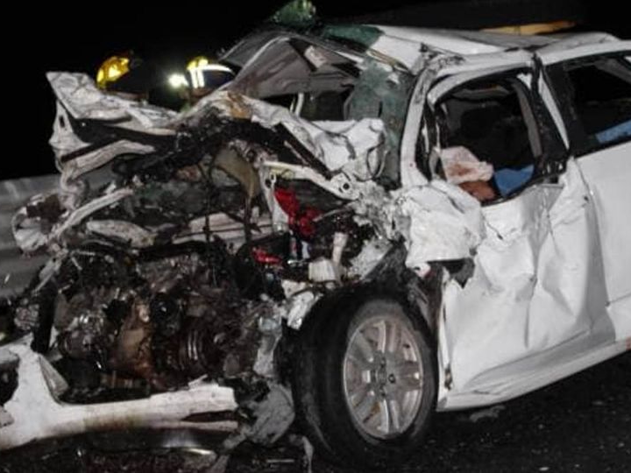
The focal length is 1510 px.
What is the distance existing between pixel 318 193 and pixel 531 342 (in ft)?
3.64

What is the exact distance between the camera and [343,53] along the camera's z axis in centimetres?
667

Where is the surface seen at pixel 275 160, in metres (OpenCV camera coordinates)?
(-0.16, -0.31, 6.12)

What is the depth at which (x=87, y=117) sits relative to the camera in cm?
636

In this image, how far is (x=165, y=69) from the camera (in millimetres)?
9466

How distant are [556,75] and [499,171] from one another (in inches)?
19.7

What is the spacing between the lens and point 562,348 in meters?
6.50

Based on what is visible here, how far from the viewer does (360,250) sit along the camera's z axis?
5973 millimetres

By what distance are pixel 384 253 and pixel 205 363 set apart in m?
0.83

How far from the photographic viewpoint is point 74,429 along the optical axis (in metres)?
6.00

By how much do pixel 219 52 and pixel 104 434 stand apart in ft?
8.32

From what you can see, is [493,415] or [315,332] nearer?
[315,332]

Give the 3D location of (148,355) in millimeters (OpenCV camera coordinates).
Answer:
(-661, 470, 5959)

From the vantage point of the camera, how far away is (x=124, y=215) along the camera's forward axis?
6.55m

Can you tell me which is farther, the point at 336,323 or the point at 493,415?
the point at 493,415

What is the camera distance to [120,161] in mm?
6618

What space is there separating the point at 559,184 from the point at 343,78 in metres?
1.73

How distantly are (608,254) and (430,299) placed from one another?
967mm

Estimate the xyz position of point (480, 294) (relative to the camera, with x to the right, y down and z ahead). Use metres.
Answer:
(0.68, 0.24, 6.19)

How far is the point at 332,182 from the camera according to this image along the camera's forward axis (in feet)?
19.7
